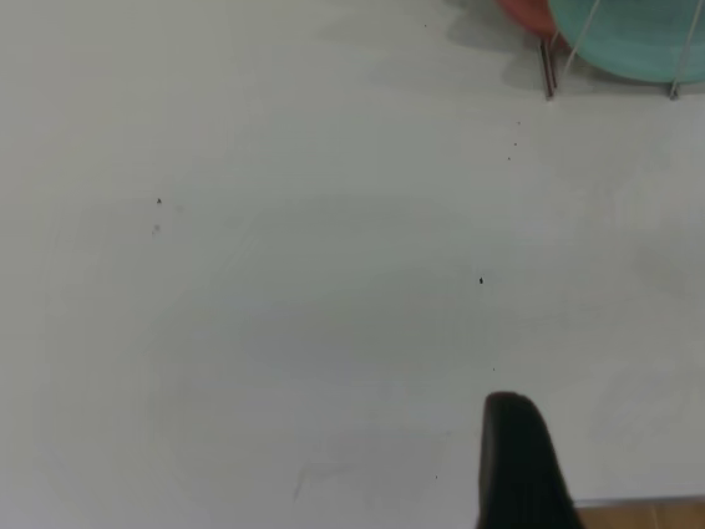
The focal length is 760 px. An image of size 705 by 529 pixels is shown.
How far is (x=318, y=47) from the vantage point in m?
0.564

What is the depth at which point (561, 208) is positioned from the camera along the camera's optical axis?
0.493 meters

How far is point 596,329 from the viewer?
45.3 cm

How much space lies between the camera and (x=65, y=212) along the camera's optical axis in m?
0.507

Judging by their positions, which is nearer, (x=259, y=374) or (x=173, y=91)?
(x=259, y=374)

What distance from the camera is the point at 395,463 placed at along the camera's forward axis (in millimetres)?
420

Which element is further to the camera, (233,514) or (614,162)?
(614,162)

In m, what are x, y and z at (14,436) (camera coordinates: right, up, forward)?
(-0.191, -0.098, 0.437)

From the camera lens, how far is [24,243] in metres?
0.497

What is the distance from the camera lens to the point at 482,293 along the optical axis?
0.467 metres

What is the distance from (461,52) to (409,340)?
229 millimetres

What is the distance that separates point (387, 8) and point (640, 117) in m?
0.202

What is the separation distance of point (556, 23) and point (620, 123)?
0.271ft

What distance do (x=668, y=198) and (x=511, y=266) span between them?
0.377 feet

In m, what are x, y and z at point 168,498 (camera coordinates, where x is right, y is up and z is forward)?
(-0.100, -0.127, 0.417)

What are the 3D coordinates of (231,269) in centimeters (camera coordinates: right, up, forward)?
(-7.7, -0.3, 48.2)

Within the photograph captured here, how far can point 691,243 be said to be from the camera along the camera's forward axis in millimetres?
478

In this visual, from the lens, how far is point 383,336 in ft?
1.496

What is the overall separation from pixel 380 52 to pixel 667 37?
7.70 inches

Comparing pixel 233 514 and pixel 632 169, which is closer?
pixel 233 514

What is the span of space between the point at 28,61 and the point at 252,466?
349 millimetres
